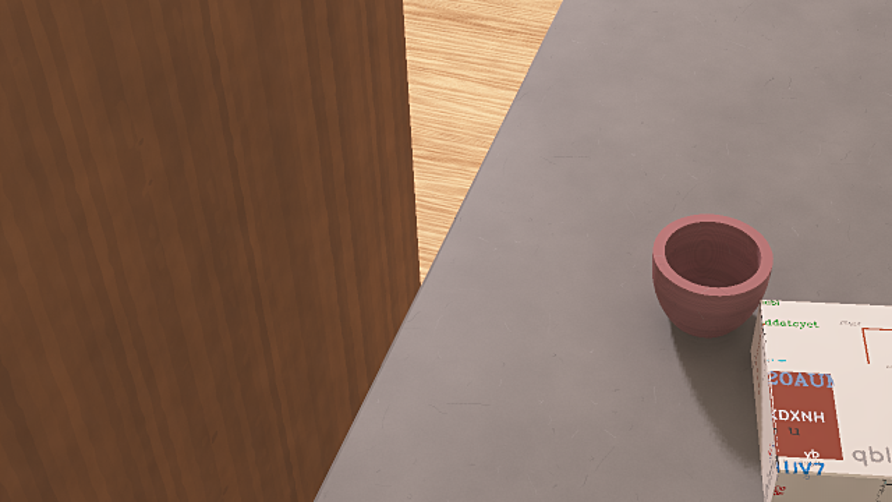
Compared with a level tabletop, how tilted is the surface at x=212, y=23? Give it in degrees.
90
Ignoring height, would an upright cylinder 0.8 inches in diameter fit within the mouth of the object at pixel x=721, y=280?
Yes
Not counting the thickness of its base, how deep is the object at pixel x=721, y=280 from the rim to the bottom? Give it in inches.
1.2
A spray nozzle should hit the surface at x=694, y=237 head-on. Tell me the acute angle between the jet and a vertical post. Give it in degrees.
86
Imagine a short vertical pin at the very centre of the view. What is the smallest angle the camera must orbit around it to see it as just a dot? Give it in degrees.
46
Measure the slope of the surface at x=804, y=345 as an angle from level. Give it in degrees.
0
